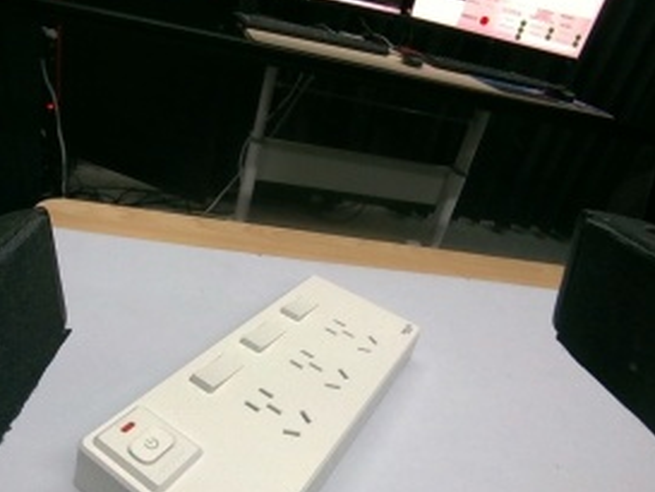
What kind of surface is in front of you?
A pale tabletop with a wood-toned edge

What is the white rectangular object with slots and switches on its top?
It is a power strip.

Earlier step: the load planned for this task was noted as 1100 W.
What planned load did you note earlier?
The planned load I noted was 1100 W.

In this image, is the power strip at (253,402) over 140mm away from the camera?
Yes.

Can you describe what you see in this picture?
A white power strip with switches lies on a pale tabletop between two dark gripper fingers, with a desk holding a keyboard and a lit screen in the dark background.

